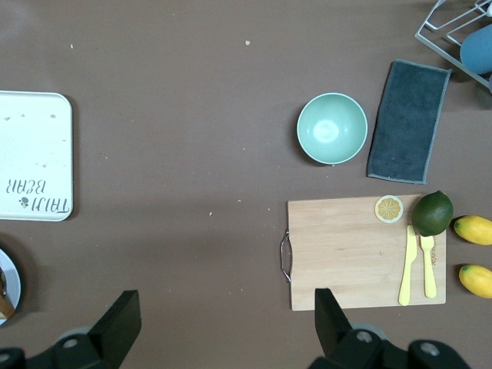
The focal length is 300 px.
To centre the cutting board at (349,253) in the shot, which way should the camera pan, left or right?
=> right
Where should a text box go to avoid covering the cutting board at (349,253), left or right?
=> left
